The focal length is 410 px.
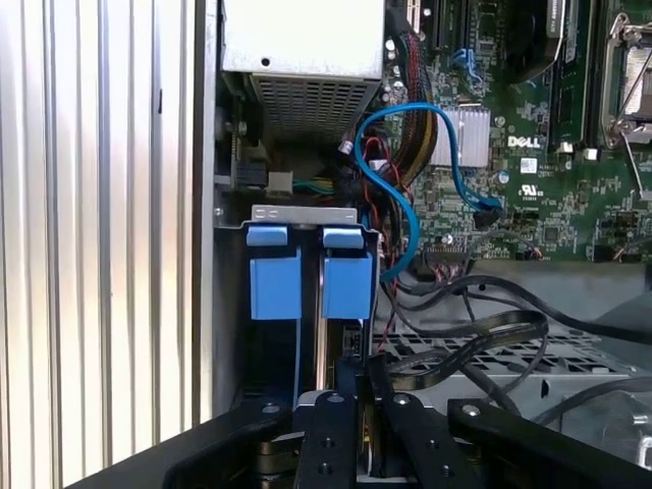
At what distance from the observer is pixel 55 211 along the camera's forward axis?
306 mm

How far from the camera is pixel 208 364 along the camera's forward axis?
0.527 ft

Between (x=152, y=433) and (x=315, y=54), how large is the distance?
312mm

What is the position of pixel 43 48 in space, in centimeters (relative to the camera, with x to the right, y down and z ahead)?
(-21.0, -15.1, 29.8)

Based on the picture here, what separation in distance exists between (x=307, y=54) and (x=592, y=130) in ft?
0.862

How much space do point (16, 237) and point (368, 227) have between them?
268 millimetres

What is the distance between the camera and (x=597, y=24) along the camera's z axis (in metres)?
0.303

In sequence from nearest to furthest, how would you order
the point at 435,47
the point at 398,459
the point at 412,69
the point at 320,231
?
the point at 398,459 → the point at 320,231 → the point at 412,69 → the point at 435,47

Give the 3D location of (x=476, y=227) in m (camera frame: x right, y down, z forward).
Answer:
(0.117, -0.017, 0.313)

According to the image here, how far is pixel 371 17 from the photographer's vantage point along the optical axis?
0.156 meters

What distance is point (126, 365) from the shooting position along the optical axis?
319 mm

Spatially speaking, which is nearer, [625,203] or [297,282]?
[297,282]

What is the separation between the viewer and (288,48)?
0.154m

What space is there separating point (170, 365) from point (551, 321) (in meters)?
0.312

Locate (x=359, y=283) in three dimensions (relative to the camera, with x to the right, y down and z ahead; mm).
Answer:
(14, 14, 172)

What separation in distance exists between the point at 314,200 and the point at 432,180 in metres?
0.112

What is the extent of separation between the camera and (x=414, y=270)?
316mm

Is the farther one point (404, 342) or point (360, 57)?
point (404, 342)

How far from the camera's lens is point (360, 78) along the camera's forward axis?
0.518 feet

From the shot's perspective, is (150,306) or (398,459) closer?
(398,459)

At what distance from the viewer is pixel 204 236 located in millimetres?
157

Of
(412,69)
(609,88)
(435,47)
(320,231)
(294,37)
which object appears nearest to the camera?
(294,37)
